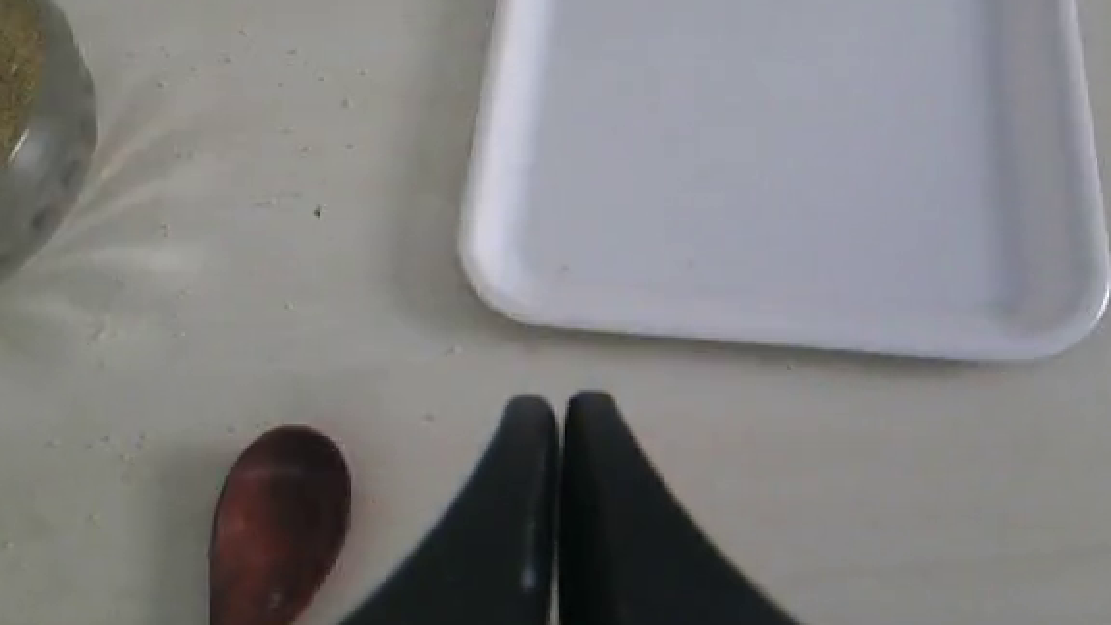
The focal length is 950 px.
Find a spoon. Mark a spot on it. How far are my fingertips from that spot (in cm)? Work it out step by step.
Where the fingertips would meet: pixel (562, 463), depth ≈ 12.0 cm
Spoon: pixel (272, 531), depth ≈ 27.0 cm
Forward = object depth - fingertip depth = 27.0 - 12.0 = 15.0 cm
Right of the fingertips ≈ -8.2 cm
Down from the fingertips ≈ 5.9 cm
Distance = sqrt(forward^2 + right^2 + down^2) = sqrt(15.0^2 + (-8.2)^2 + 5.9^2) = 18.1 cm
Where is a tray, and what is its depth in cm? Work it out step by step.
Position in the image: (803, 58)
Edges: (487, 74), (1083, 74)
Span in the image = 1083 - 487 = 596 px
Physical span ≈ 21.0 cm
Depth = focal length * physical span / span in the image = 950 * 21.0 / 596 = 33.5 cm
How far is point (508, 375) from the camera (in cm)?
30.6
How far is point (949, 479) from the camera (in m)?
0.277
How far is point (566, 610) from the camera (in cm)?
10.8
